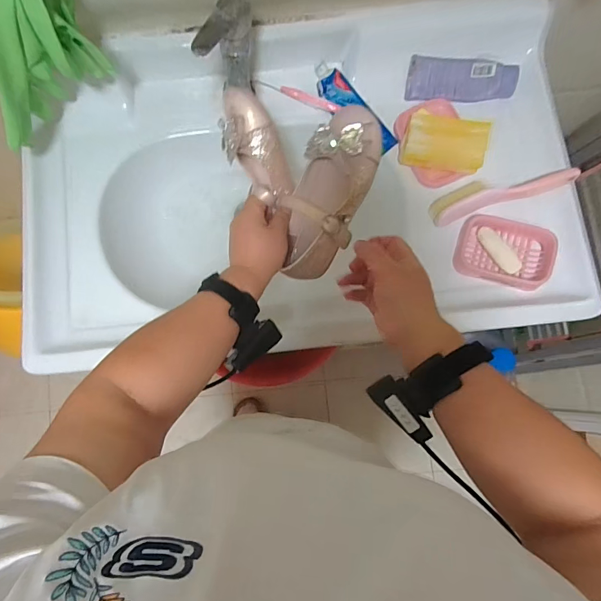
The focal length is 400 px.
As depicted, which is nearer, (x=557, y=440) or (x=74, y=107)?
(x=557, y=440)

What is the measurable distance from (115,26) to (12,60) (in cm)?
17.7

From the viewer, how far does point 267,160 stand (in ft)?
1.541

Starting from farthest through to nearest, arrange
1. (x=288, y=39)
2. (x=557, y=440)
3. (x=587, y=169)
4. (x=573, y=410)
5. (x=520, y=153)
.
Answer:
(x=573, y=410) → (x=587, y=169) → (x=520, y=153) → (x=288, y=39) → (x=557, y=440)

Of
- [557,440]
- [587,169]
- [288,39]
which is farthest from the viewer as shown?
[587,169]

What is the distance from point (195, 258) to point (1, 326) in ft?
1.765

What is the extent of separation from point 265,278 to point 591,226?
816 mm

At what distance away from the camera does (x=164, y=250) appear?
64.9cm

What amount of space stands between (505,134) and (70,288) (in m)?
0.718

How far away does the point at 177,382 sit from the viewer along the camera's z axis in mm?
320

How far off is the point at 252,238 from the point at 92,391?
0.752 ft

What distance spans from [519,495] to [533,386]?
41.45 inches

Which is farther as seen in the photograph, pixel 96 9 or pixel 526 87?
pixel 526 87

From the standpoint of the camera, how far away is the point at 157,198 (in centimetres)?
63.7

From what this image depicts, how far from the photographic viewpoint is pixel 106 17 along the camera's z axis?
54.8cm

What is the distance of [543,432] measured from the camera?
0.318 m

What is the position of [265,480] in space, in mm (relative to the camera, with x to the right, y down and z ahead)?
(-22, 107, 227)

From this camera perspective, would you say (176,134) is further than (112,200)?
Yes

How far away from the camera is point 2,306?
0.847 metres

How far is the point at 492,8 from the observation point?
63.1 centimetres

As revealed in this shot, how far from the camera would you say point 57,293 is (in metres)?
0.538

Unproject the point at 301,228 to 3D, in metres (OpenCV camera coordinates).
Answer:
(-0.005, -0.088, 0.506)

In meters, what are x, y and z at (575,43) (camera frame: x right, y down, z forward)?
(0.538, -0.509, 0.905)
